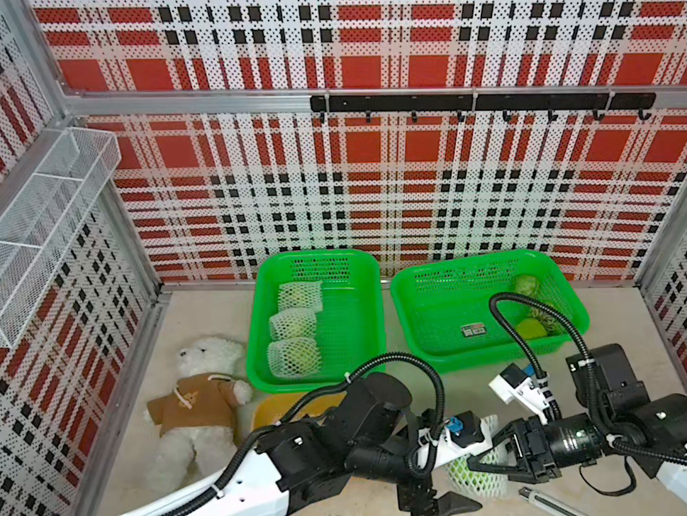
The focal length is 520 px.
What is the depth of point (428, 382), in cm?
56.1
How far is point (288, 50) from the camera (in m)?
0.862
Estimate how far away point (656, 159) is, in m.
1.025
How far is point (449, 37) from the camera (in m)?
0.849
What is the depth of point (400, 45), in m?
0.860
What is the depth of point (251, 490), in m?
0.490
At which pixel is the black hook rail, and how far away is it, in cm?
(413, 103), 89.5 cm
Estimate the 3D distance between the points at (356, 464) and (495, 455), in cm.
18.0
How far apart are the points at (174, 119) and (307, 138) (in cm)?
24.3
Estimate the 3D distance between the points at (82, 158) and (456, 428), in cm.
82.8
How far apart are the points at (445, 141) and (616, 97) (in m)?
0.303
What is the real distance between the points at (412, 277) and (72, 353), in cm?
68.6
